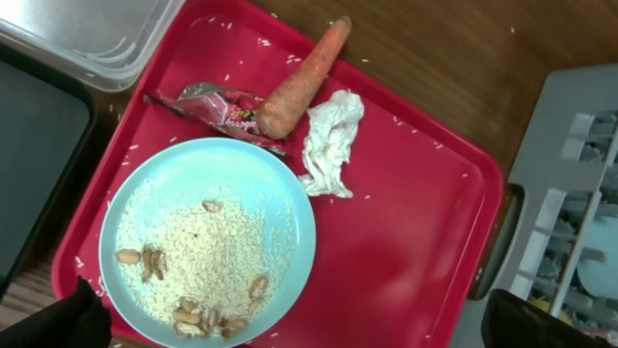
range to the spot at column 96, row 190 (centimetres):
30
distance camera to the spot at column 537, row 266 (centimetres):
43
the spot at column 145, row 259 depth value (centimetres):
32
